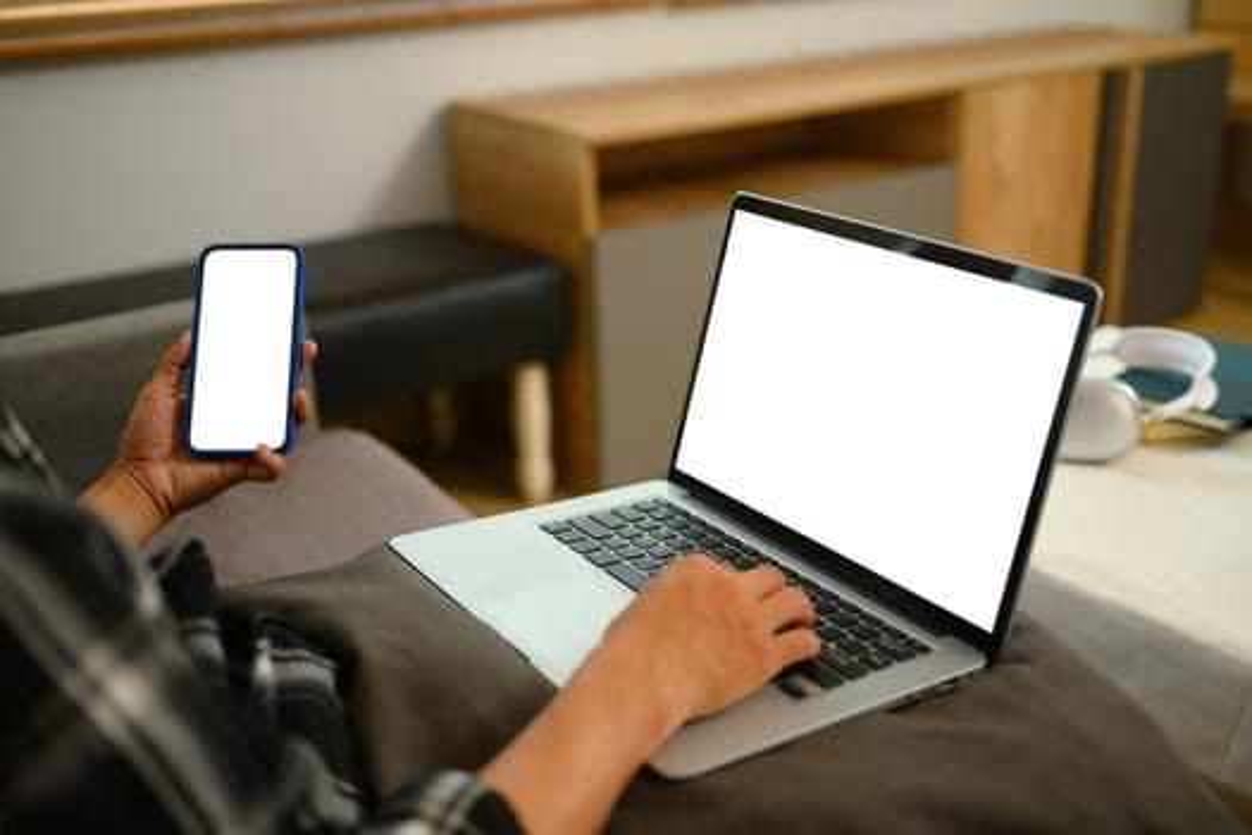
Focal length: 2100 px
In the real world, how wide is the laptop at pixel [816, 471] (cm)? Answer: The real width of the laptop at pixel [816, 471] is roughly 29.2 cm.
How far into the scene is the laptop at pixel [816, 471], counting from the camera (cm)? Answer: The estimated depth of the laptop at pixel [816, 471] from the camera is 137.4 cm.
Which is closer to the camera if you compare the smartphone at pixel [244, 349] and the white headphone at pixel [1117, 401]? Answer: Depth-wise, of the smartphone at pixel [244, 349] and the white headphone at pixel [1117, 401], the nearer is the smartphone.
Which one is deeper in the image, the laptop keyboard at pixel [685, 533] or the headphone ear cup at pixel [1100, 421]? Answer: From the camera's viewpoint, the farther of the headphone ear cup at pixel [1100, 421] and the laptop keyboard at pixel [685, 533] is the headphone ear cup.
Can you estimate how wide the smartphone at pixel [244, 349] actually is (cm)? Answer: Side to side, the width of the smartphone at pixel [244, 349] is about 7.5 cm.
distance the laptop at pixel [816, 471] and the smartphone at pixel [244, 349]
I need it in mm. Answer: The Euclidean distance from the laptop at pixel [816, 471] to the smartphone at pixel [244, 349] measures 407 mm.
